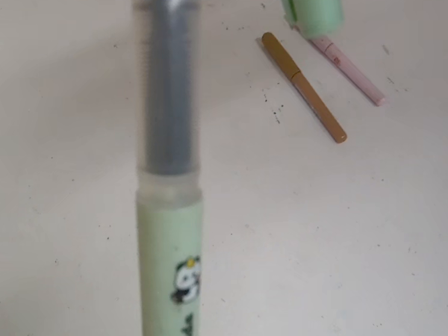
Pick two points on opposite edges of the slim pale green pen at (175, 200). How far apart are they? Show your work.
Real size ≈ 1.0 cm
Edges: (136, 200), (202, 200)
Size in pixels = 202 - 136 = 66 px
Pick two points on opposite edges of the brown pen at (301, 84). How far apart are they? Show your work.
Real size ≈ 13.9 cm
Edges: (263, 34), (344, 140)
Size in pixels = √((344 - 263)² + (140 - 34)²) = 133 px
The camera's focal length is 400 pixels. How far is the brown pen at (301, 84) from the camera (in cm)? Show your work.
Distance = focal length · real size / size in pixels = 400 · 13.9 / 133 = 41.8 cm
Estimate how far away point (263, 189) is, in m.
0.346
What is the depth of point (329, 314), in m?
0.303
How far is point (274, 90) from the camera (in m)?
0.397
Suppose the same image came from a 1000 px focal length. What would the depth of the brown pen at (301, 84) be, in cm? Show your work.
Distance = focal length · real size / size in pixels = 1000 · 13.9 / 133 = 104.5 cm
